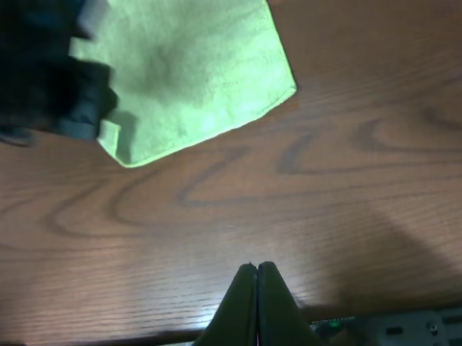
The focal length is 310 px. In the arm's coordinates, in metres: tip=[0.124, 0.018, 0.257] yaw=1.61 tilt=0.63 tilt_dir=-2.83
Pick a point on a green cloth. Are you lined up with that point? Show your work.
Green cloth: pixel (192, 51)
Where the gripper would land if lowered straight down: (301, 243)
Offset right in the image ≈ -0.138 m
Offset up in the image ≈ 0.251 m
Image right, in the arm's axes = (cos(yaw), sin(yaw)) = (cos(1.61), sin(1.61)) = (-0.039, 0.999)
Image up, in the arm's axes = (-sin(yaw), cos(yaw)) = (-0.999, -0.039)
Move = offset right × image right + offset up × image up = -0.138 × (-0.039, 0.999) + 0.251 × (-0.999, -0.039) = (-0.245, -0.148) m
New position = tip + move = (0.124, 0.018) + (-0.245, -0.148) = (-0.121, -0.130) m
Length of the move = √((-0.245)² + (-0.148)²) = 0.286 m
Lined up (within 0.02 m)? 0.286 ≥ 0.02, so no
